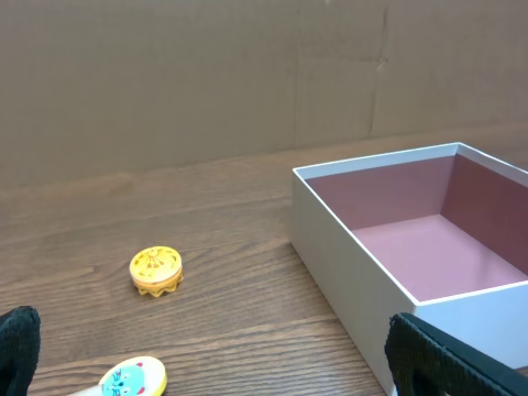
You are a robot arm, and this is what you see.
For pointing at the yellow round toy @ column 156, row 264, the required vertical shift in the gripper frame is down.
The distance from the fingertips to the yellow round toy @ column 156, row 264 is 26.1 cm.
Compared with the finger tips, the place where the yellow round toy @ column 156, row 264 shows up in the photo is higher.
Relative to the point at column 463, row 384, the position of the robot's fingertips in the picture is higher.
